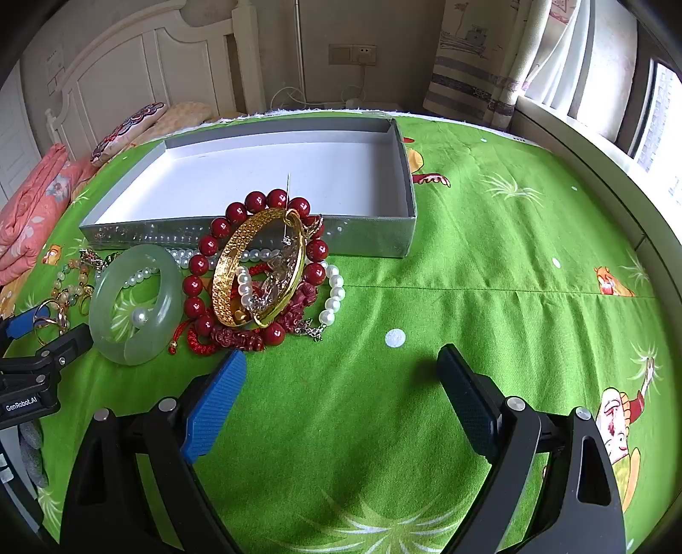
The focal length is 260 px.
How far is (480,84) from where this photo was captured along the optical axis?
1.565ft

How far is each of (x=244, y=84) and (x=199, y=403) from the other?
1.083 metres

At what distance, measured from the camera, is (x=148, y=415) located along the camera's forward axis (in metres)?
0.058

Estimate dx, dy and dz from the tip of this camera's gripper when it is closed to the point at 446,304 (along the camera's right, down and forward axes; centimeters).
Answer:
(5.4, -2.4, 0.4)

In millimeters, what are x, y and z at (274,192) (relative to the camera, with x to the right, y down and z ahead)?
(-34, -44, 121)

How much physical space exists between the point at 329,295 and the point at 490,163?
248mm

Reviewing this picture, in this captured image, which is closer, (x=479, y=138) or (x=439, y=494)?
(x=439, y=494)

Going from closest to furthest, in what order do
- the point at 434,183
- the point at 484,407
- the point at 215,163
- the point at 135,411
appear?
the point at 484,407 < the point at 135,411 < the point at 434,183 < the point at 215,163

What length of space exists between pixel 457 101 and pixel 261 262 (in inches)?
27.99

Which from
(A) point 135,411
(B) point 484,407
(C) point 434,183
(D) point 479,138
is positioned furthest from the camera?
(D) point 479,138

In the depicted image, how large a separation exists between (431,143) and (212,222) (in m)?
0.252

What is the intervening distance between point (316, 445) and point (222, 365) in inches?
2.00

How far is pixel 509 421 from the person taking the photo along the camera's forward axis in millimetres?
60

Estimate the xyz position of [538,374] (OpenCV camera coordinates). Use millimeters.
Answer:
(104, 49, 105)

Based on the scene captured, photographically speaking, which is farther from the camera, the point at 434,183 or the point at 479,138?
the point at 479,138

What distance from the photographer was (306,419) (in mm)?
101

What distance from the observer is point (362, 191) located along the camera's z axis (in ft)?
0.638

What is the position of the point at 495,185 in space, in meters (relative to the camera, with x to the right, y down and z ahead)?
(0.147, -0.094, 0.212)

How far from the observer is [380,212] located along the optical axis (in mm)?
178

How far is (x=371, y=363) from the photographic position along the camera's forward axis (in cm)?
11.6

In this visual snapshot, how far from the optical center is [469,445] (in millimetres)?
90

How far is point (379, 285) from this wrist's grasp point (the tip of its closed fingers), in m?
0.041

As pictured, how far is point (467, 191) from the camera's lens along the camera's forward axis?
201mm

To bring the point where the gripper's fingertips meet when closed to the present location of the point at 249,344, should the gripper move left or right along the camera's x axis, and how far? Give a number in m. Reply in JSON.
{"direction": "left", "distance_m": 0.044}

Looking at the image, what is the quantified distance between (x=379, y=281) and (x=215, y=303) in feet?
0.283

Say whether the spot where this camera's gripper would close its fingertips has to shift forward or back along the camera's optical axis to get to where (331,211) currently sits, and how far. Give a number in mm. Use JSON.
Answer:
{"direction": "forward", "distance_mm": 50}
